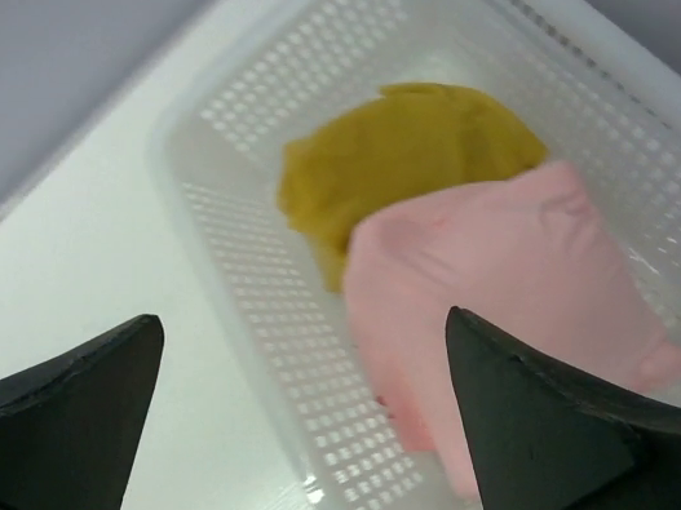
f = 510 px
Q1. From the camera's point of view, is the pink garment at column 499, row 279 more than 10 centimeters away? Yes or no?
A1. Yes

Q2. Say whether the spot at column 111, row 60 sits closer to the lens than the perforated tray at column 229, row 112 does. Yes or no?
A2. No

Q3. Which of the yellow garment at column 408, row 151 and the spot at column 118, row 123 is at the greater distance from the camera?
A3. The spot at column 118, row 123

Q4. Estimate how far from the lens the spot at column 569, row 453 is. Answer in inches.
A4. 3 inches

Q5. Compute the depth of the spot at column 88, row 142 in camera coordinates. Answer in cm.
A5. 54 centimeters

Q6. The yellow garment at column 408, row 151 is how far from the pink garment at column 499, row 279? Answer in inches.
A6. 4 inches

